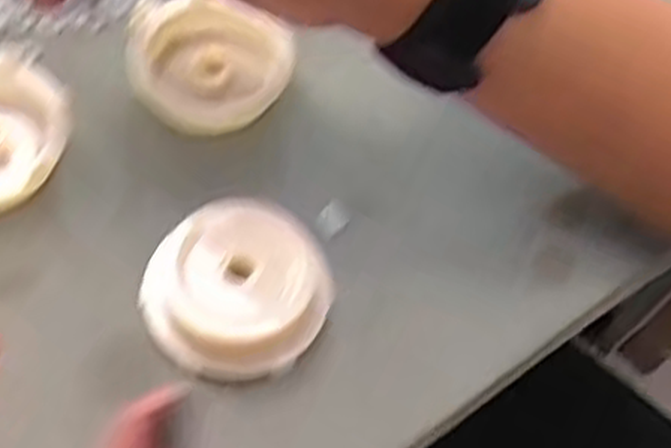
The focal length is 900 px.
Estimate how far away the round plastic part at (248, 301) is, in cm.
28.5
